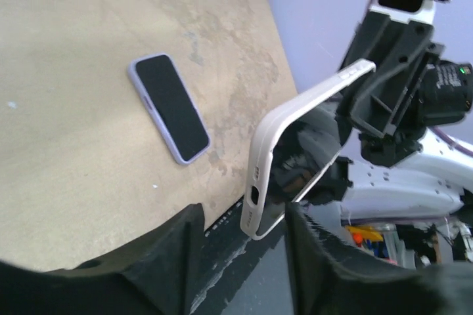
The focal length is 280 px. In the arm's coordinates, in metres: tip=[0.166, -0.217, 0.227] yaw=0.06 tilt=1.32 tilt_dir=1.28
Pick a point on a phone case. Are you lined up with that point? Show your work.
Phone case: at (144, 95)
Spot straight below the gripper: (244, 207)
Gap right in the image ≈ 0.055 m (as if seen from straight overhead; perspective puts the point's pixel left of the landing spot)
Gap up in the image ≈ 0.166 m
Image right, in the arm's axes = (cos(yaw), sin(yaw)) = (cos(0.06), sin(0.06)) = (0.998, 0.060)
Image up, in the arm's axes = (-sin(yaw), cos(yaw)) = (-0.060, 0.998)
Move = gap right * image right + gap up * image up = 0.055 * (0.998, 0.060) + 0.166 * (-0.060, 0.998) = (0.045, 0.169) m
Target = tip + move = (0.166, -0.217) + (0.045, 0.169) = (0.211, -0.048) m
Length of the move = sqrt(0.045^2 + 0.169^2) = 0.175 m
Lined up (within 0.02 m)? 0.175 >= 0.02, so no
